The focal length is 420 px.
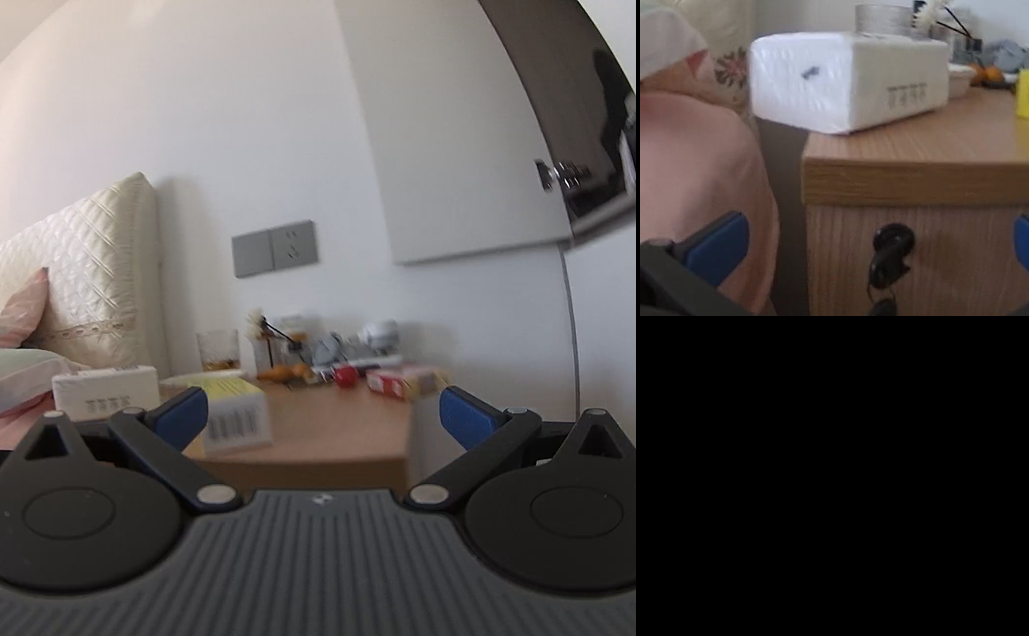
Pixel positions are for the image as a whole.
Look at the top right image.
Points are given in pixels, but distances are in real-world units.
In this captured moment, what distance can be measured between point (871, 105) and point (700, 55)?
0.614ft

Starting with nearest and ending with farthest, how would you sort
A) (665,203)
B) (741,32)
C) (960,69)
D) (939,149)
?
(939,149) → (665,203) → (960,69) → (741,32)

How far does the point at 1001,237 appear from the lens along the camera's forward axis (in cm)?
22.3

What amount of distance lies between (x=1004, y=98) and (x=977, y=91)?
0.167 ft

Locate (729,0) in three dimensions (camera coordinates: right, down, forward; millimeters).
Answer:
(-136, -193, 484)

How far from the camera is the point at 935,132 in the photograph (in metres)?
0.263

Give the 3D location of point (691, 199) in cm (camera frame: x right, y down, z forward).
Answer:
(-10.0, 3.0, 27.8)

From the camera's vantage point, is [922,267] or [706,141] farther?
[706,141]

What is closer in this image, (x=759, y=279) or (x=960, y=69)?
(x=759, y=279)

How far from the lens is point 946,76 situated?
0.324 meters

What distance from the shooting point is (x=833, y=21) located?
2.006 feet

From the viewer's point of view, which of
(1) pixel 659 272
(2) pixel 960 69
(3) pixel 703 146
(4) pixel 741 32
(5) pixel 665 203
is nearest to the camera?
(1) pixel 659 272

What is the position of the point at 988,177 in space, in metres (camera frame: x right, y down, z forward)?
(0.079, 0.011, 0.204)

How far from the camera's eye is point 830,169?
0.670 ft

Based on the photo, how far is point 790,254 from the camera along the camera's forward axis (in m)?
0.675

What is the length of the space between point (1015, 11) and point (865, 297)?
564mm

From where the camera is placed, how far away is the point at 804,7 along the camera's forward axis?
60.4 cm

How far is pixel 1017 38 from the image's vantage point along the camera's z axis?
24.37 inches

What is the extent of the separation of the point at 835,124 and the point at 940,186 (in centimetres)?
7.2

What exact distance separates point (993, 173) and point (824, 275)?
0.109m

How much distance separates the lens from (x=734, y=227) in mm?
126

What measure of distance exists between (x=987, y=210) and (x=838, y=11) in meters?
0.471

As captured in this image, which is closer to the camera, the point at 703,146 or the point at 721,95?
the point at 703,146
